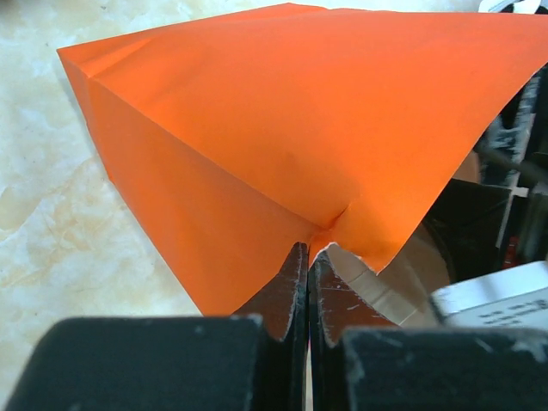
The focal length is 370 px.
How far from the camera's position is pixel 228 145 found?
0.566ft

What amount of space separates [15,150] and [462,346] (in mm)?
360

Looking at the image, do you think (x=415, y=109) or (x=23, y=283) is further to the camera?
(x=23, y=283)

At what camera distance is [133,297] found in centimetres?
32.4

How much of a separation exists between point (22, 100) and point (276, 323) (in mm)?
337

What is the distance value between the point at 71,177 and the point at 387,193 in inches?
11.32

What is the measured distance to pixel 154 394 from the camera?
1.21 inches

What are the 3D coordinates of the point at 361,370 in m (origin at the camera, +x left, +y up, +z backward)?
(-0.007, -0.014, -0.030)

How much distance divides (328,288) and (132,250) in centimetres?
27.1

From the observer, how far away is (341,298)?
0.089 m

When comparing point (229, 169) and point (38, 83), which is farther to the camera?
point (38, 83)

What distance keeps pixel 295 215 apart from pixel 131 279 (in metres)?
0.231

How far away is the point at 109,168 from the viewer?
32.0 centimetres

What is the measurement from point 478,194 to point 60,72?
34.7cm

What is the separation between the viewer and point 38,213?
0.309 meters

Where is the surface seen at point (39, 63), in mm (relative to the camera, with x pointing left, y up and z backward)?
(197, 120, -329)

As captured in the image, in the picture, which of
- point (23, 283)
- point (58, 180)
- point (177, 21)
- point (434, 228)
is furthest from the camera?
point (177, 21)

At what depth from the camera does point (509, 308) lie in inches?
3.89

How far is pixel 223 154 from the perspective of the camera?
0.173 metres

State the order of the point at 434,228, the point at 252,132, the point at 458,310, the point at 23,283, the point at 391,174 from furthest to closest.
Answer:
the point at 23,283 → the point at 434,228 → the point at 252,132 → the point at 391,174 → the point at 458,310

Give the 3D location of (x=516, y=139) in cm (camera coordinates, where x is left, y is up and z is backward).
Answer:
(-10.9, 3.0, -15.6)

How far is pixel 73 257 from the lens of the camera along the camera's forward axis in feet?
1.026

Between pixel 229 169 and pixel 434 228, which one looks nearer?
pixel 229 169
